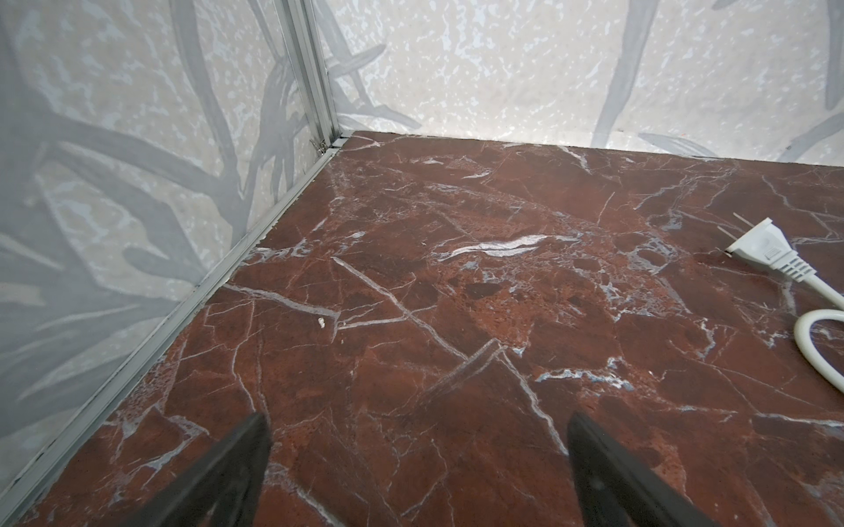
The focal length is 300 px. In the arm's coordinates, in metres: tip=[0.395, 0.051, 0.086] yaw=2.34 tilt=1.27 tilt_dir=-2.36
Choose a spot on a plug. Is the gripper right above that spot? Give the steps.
Plug: pixel (763, 246)
Where the gripper would land: (426, 491)
Gap right in the image: about 0.257 m
Gap up in the image: about 0.131 m
Image right, in the arm's axes = (cos(yaw), sin(yaw)) = (cos(2.34), sin(2.34)) = (-0.696, 0.718)
Image up, in the arm's axes = (-sin(yaw), cos(yaw)) = (-0.718, -0.696)
Move = gap right * image right + gap up * image up = 0.257 * (-0.696, 0.718) + 0.131 * (-0.718, -0.696) = (-0.273, 0.093) m
Target = tip + move = (0.395, 0.051) + (-0.273, 0.093) = (0.122, 0.144) m
Distance to move = sqrt((-0.273)^2 + 0.093^2) = 0.288 m
Lined up (within 0.02 m)? 0.288 >= 0.02, so no
